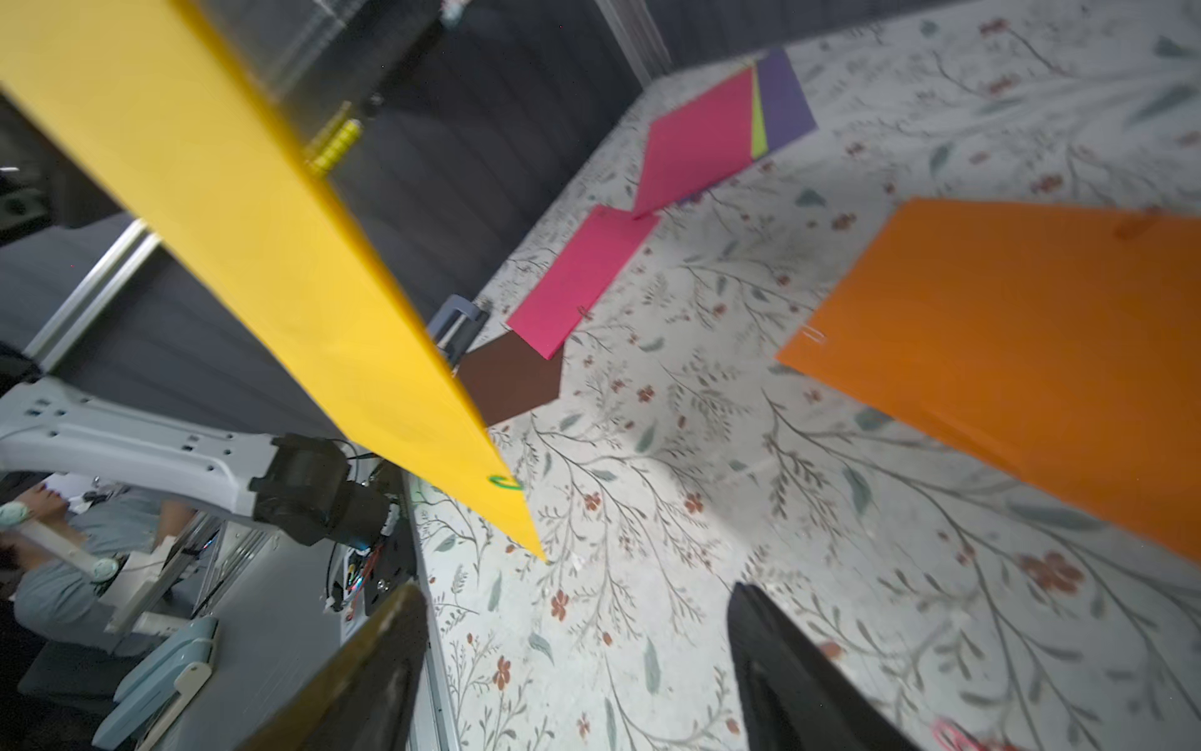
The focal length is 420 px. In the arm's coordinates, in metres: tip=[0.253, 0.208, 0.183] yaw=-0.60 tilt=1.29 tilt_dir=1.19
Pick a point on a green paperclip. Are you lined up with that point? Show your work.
Green paperclip: pixel (505, 482)
Where the gripper would land if lowered straight down: (805, 707)
Offset right in the picture ≈ -0.036 m
Offset up in the picture ≈ 0.042 m
Picture right, in the arm's axes = (cos(yaw), sin(yaw)) = (cos(-0.60), sin(-0.60)) = (0.825, -0.565)
Picture up, in the arm's axes = (-sin(yaw), cos(yaw)) = (0.565, 0.825)
Move = offset right × picture right + offset up × picture up = -0.036 × (0.825, -0.565) + 0.042 × (0.565, 0.825) = (-0.006, 0.055) m
Goal = tip + move = (0.253, 0.208) + (-0.006, 0.055) = (0.247, 0.263) m
Length of the move = √((-0.006)² + 0.055²) = 0.055 m
Lined up (within 0.02 m)? 0.055 ≥ 0.02, so no
